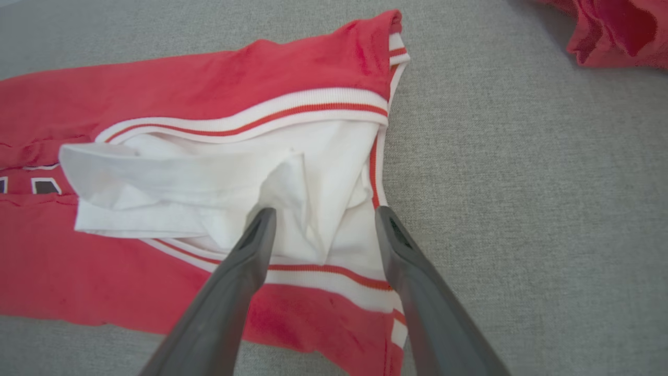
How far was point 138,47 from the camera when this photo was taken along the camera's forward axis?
205 mm

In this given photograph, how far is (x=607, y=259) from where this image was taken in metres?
0.118

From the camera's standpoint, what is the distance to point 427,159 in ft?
0.462

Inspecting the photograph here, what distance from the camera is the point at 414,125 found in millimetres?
146

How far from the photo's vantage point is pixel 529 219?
0.127 m

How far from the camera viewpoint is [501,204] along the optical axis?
13.0cm

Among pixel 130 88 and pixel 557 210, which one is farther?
pixel 130 88

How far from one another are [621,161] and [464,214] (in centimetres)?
9.0

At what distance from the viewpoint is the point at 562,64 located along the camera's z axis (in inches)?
5.92

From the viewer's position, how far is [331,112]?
13.0cm

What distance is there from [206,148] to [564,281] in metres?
0.191

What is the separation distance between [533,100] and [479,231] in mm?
86

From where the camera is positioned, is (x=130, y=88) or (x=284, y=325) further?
(x=130, y=88)

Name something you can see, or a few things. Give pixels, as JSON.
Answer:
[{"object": "white sleeve fabric", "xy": [218, 177]}]

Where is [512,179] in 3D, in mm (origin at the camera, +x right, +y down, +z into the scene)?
(93, -15, 133)

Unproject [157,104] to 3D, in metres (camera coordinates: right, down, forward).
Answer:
(-0.108, -0.063, 0.154)

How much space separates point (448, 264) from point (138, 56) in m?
0.272
